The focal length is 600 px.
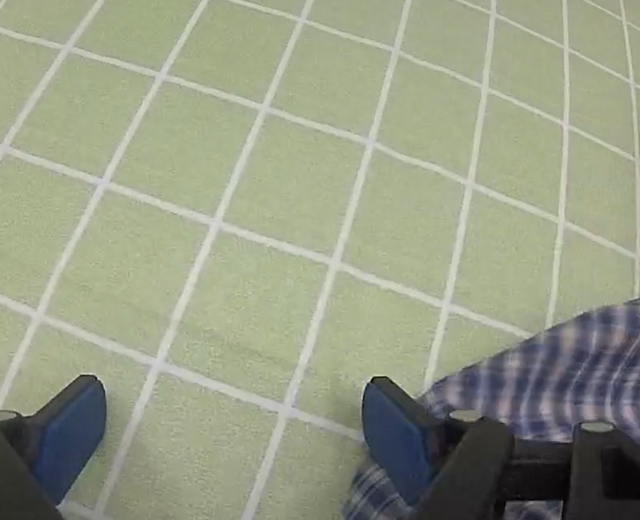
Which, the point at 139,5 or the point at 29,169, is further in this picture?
the point at 139,5

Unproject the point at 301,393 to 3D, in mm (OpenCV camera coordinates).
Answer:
(-5, 38, 169)

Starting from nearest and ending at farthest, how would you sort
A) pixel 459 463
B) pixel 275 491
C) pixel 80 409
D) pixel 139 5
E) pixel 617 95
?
pixel 459 463, pixel 80 409, pixel 275 491, pixel 139 5, pixel 617 95

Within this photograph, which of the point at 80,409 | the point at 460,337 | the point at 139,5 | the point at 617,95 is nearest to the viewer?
the point at 80,409

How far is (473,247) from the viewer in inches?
7.79

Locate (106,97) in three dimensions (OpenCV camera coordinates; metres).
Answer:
(-0.072, -0.056, 0.192)

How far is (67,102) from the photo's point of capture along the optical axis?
0.188 meters

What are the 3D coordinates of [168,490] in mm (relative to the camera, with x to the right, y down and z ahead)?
(-40, 63, 151)

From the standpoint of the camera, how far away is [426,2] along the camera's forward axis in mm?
240

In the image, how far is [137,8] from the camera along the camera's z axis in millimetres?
209

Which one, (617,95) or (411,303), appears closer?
(411,303)

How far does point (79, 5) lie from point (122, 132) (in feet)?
0.215

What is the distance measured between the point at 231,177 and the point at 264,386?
6.7 cm

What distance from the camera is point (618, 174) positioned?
0.226m

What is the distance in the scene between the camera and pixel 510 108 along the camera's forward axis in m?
0.225

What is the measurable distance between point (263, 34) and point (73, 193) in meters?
0.094

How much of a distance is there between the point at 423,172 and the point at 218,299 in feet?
0.274

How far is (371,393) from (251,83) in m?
0.119

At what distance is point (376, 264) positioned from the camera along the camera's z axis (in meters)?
0.188

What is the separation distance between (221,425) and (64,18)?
16.0 cm

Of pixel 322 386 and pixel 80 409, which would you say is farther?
pixel 322 386

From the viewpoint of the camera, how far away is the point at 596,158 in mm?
226

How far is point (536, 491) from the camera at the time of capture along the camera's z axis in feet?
0.316
